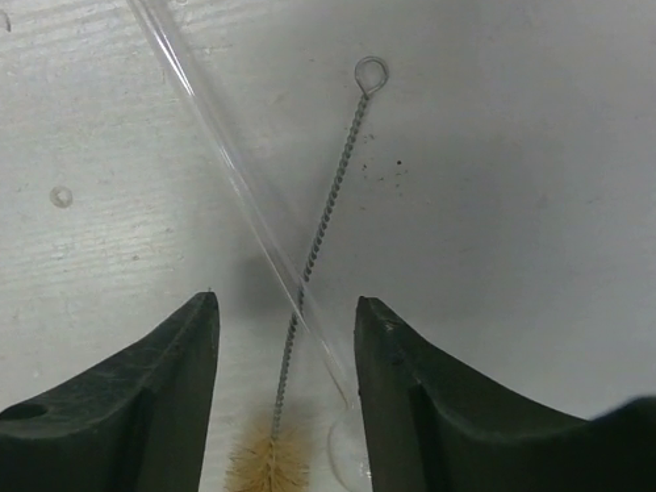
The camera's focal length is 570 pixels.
The picture puts the spot at (438, 354) at a depth of 10.2 centimetres.
The picture puts the spot at (63, 78) at a depth of 14.3 centimetres.
The picture puts the spot at (469, 408) at a depth of 7.7 centimetres.
The picture puts the spot at (136, 319) at a depth of 16.9 centimetres.
The picture puts the spot at (104, 172) at a depth of 15.2 centimetres.
